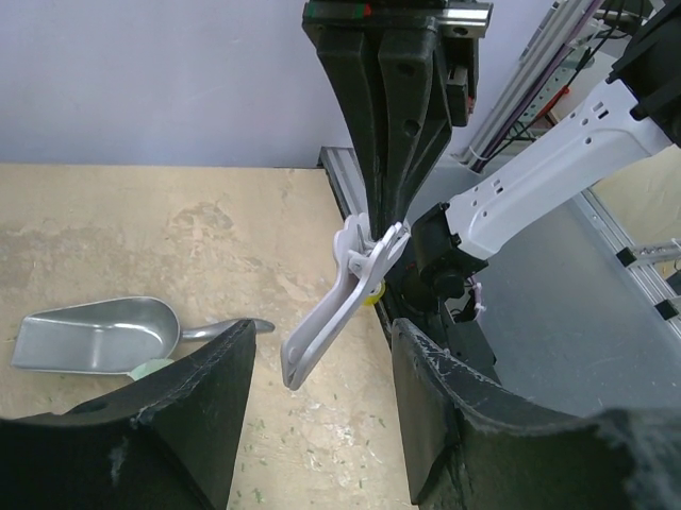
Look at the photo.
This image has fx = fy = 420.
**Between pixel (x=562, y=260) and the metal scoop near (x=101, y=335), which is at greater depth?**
Pixel (x=562, y=260)

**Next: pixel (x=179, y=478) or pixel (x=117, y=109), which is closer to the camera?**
Pixel (x=179, y=478)

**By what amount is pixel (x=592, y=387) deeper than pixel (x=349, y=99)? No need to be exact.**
377 mm

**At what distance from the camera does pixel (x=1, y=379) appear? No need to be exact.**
374 mm

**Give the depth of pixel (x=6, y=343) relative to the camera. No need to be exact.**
392 mm

